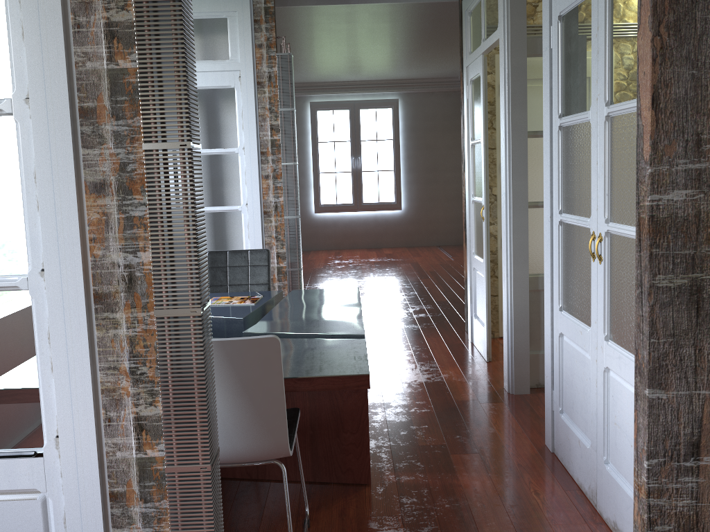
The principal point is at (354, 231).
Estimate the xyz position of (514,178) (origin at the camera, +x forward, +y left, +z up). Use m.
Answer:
(3.67, -0.95, 0.32)

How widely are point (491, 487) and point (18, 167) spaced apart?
7.44ft

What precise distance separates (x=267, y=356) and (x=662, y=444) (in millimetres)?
1097

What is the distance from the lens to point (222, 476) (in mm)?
2872

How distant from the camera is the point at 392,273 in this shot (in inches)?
330

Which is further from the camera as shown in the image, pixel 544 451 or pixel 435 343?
pixel 435 343

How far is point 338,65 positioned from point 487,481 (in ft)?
24.4

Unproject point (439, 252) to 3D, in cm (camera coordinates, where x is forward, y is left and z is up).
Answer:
(1035, -142, -35)

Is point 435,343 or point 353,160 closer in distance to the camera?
point 435,343

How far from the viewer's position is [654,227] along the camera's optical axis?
4.62 feet

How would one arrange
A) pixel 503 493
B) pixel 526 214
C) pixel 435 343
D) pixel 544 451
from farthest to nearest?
1. pixel 435 343
2. pixel 526 214
3. pixel 544 451
4. pixel 503 493

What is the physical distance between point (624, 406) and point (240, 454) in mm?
1371

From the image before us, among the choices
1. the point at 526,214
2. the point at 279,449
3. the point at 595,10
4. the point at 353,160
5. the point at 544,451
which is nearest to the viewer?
the point at 279,449

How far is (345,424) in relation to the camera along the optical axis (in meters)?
2.75

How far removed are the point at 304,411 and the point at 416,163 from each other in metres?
8.70

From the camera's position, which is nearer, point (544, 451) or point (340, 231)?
point (544, 451)

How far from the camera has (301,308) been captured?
3.42 metres

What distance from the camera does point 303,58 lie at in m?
8.54

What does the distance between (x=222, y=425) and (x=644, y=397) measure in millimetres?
1238

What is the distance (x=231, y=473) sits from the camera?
2.86 meters

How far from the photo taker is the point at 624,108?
6.93 feet

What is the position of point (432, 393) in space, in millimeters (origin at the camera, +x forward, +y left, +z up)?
(3861, -486, -1020)

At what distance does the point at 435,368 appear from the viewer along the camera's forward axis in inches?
171
